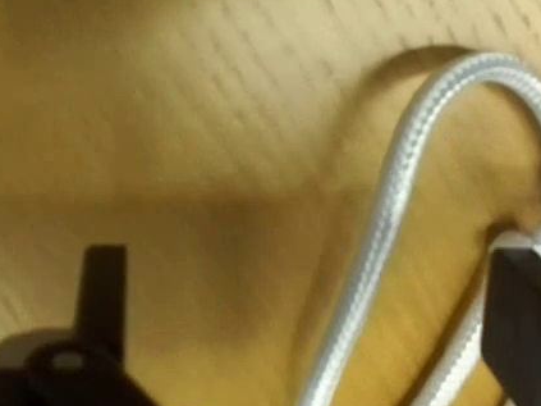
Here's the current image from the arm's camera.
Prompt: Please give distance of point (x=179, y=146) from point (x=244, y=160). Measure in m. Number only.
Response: 0.014

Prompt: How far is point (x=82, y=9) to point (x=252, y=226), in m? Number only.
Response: 0.058

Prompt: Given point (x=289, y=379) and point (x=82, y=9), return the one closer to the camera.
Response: point (x=82, y=9)

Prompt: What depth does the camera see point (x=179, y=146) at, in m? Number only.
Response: 0.193

